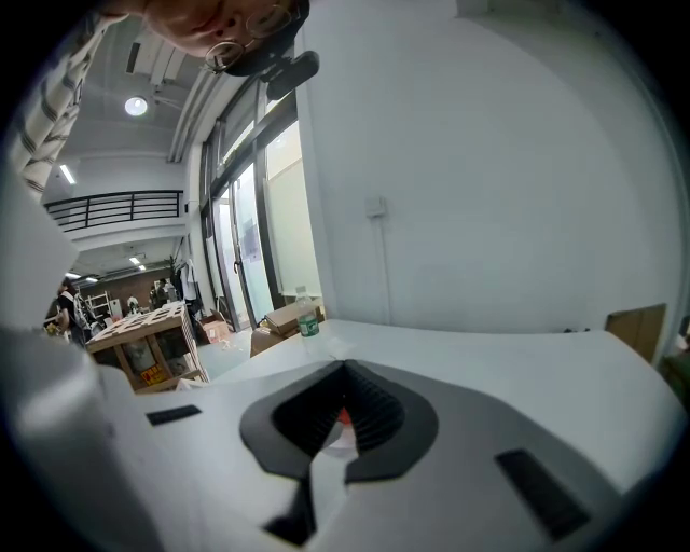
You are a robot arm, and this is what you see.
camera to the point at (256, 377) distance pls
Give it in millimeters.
401

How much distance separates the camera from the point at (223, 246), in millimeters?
2331

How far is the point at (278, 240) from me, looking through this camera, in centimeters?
154.1

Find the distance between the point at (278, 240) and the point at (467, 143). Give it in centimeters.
159.9

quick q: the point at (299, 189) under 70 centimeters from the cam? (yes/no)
no

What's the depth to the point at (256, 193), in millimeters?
1478

